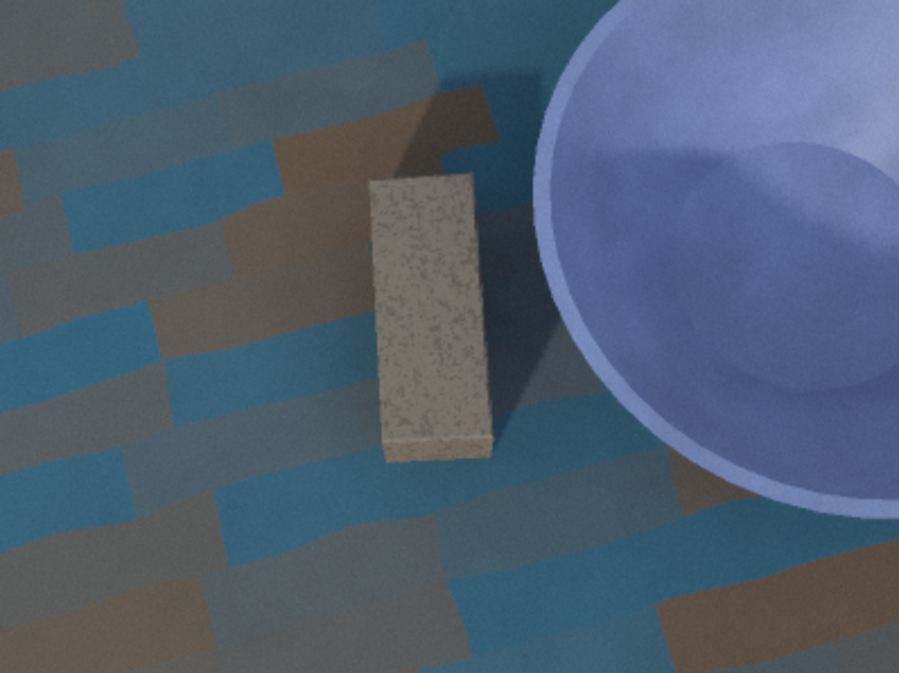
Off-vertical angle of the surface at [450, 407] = 90°
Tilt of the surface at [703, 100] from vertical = 39°
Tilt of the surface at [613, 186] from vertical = 38°
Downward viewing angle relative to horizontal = 75°
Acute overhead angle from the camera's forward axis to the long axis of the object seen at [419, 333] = 4°
